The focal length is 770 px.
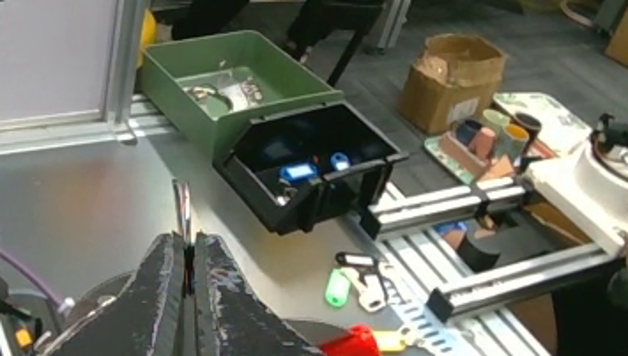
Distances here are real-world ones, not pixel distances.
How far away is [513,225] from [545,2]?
11.406 feet

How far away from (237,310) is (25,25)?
2.506 ft

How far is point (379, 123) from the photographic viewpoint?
2.733 meters

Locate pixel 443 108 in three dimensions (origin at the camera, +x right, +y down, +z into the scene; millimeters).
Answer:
(433, -239, 2734)

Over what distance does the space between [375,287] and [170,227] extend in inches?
8.76

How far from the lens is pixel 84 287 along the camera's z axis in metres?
0.705

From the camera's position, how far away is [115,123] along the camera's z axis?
2.990 ft

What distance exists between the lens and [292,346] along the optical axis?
0.090 meters

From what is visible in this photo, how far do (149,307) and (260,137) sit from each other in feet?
2.659

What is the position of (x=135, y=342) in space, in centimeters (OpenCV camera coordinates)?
(-2.1, 1.9, 8.8)

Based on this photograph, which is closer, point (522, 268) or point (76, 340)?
point (76, 340)

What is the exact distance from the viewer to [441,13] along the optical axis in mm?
3686

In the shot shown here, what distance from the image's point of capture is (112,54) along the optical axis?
0.861 metres

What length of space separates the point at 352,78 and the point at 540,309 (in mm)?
1970

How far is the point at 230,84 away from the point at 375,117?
1.736 meters

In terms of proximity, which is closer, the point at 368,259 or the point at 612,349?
the point at 368,259

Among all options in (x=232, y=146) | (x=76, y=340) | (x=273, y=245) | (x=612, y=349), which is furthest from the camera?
(x=612, y=349)

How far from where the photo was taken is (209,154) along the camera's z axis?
0.888m

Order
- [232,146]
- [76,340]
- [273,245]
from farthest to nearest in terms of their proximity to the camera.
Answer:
[232,146] → [273,245] → [76,340]

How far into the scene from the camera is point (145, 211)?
0.812 metres

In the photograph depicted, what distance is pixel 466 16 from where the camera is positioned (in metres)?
3.723

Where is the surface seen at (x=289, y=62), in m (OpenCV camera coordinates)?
(-0.036, -0.154, 1.030)

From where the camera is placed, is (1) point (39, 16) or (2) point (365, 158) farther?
(2) point (365, 158)
